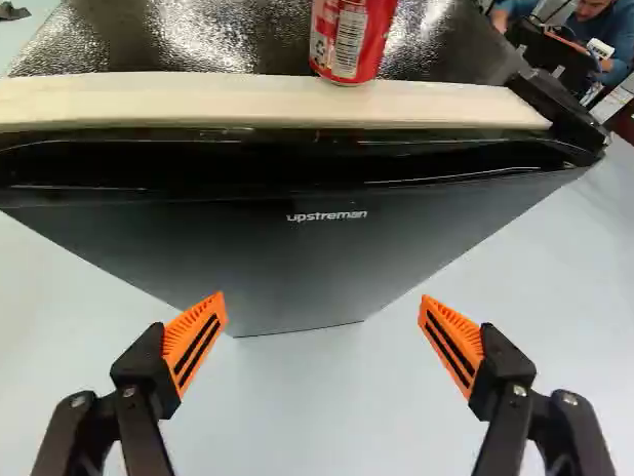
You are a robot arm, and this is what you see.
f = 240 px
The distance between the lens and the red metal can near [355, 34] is 17.2 cm.
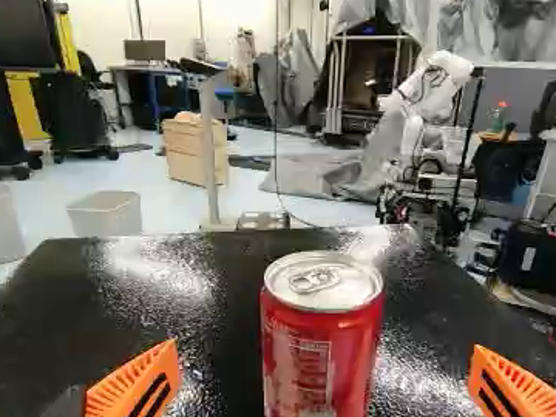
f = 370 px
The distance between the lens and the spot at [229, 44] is 826.2 cm.
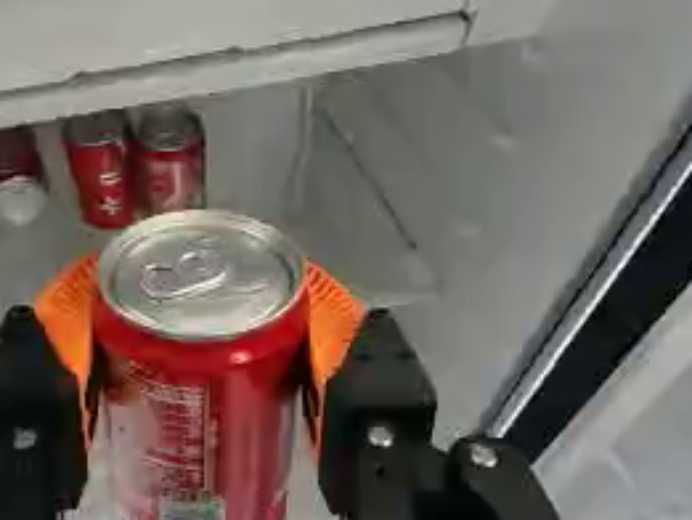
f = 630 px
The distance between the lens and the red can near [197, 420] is 15.8 cm.
